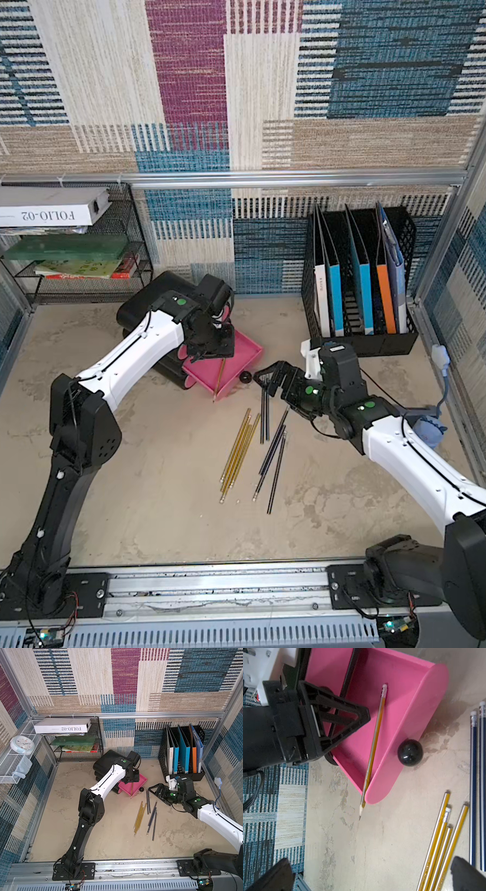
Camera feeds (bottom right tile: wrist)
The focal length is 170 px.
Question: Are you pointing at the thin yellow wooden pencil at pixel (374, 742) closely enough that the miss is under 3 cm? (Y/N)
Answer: Y

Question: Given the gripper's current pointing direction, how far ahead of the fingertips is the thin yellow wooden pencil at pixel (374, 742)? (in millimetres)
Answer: about 185 mm

